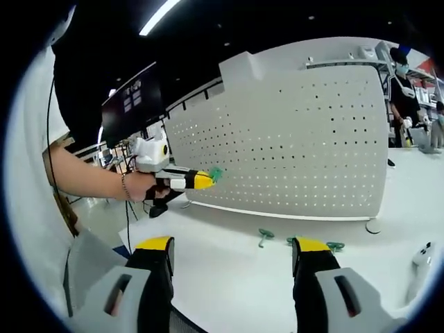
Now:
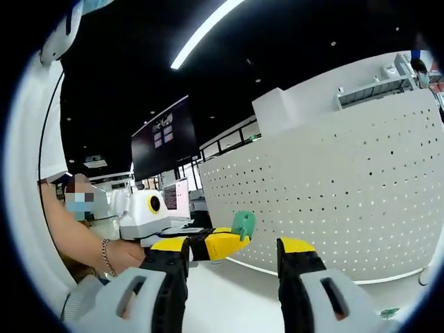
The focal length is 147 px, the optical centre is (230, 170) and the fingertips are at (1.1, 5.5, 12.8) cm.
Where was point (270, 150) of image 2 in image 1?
[230, 102]
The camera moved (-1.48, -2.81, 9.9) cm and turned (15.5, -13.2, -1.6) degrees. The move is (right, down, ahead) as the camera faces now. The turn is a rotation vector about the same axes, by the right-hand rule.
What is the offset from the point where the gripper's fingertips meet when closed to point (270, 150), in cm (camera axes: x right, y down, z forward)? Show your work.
In image 1: (230, 102)
Lens distortion: too large to triangulate
Depth by eye ≈ 30.8 cm
Right of the camera ≈ 8.7 cm
Down from the camera ≈ -4.4 cm
Offset = (right, down, depth) − fingertips = (8.7, -4.4, 30.8) − (1.1, 5.5, 12.8) = (7.6, -9.9, 18.0) cm
Would the fingertips close on that exact spot? no
